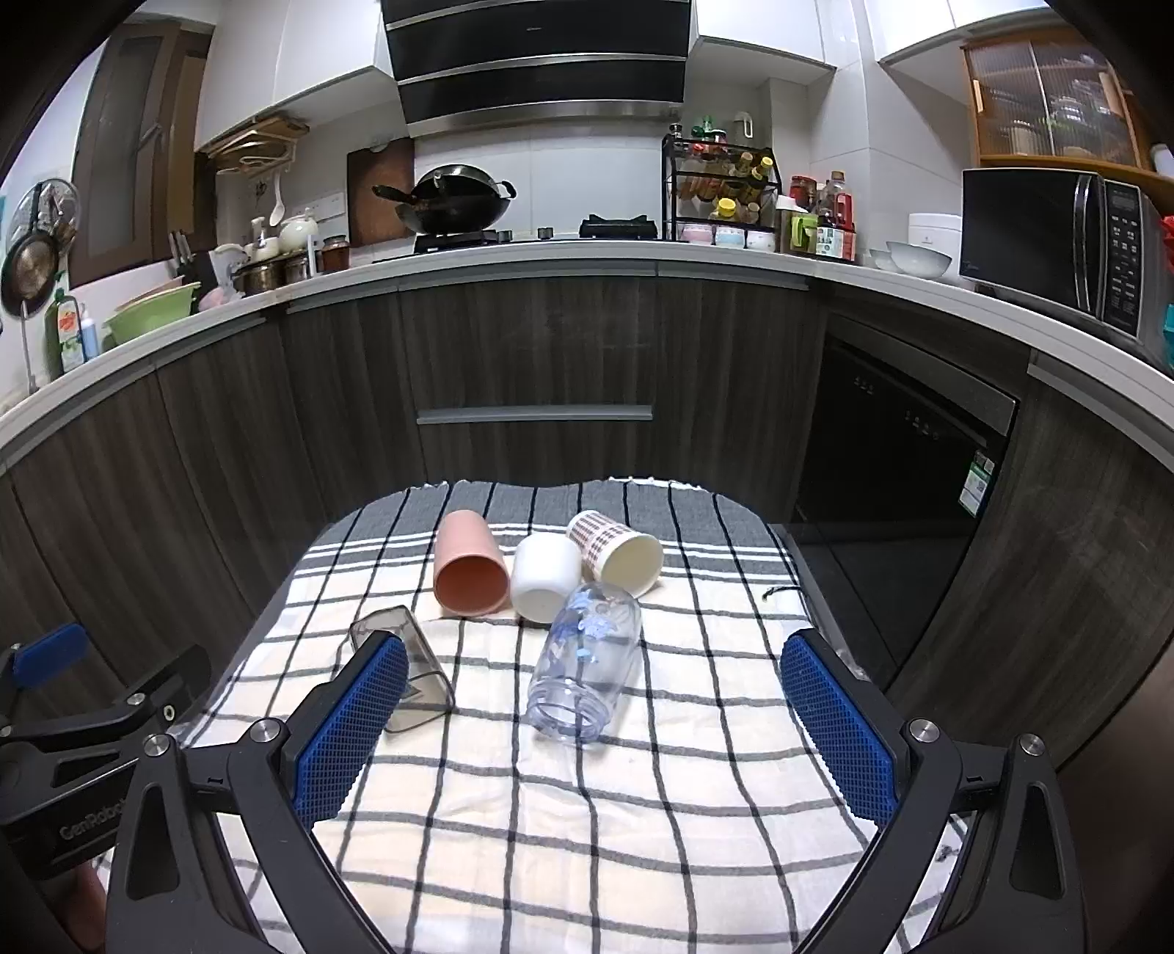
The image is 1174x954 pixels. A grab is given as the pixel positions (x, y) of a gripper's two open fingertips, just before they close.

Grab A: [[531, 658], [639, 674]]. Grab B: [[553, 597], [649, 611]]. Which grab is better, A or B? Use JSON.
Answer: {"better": "A", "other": "off_balance"}

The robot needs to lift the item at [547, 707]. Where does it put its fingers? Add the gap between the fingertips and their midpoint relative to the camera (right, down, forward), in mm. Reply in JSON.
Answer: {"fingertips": [[534, 647], [641, 670]], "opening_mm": 88, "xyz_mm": [-6, 121, 340]}

